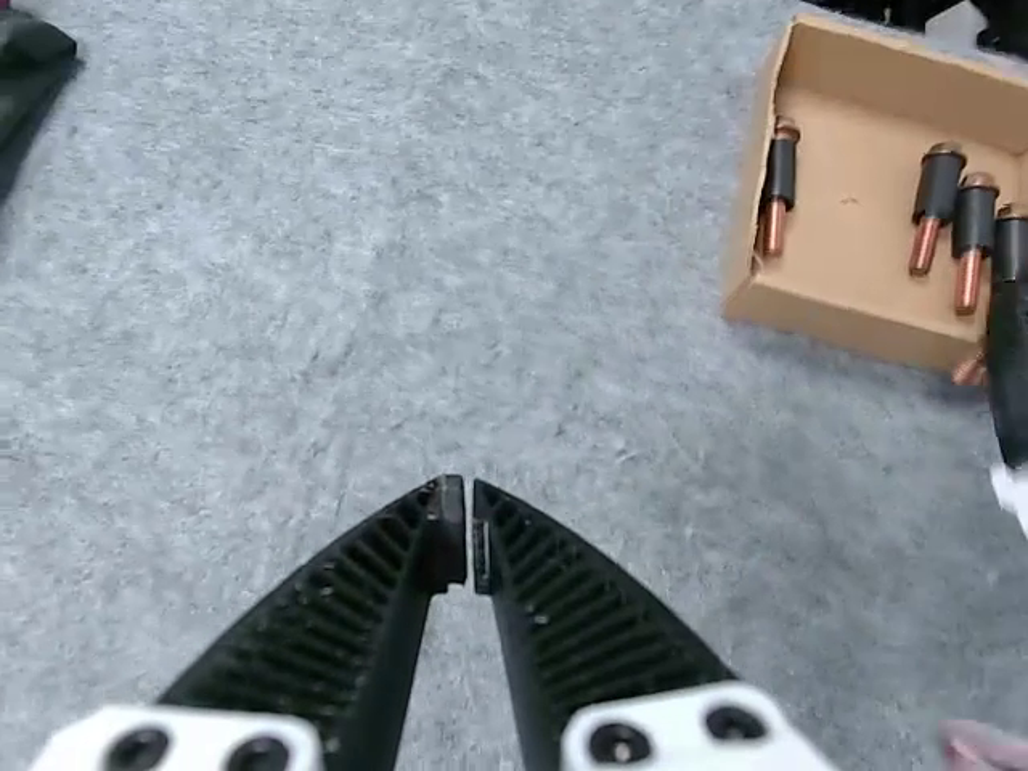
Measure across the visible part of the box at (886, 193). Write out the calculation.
True size ≈ 15.5 cm
Edge pixels: (849, 348), (923, 47)
Apparent size = √((923 − 849)² + (348 − 47)²) = 310 px
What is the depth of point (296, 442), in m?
0.32
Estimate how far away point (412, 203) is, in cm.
35.5
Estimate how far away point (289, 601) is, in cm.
9.8
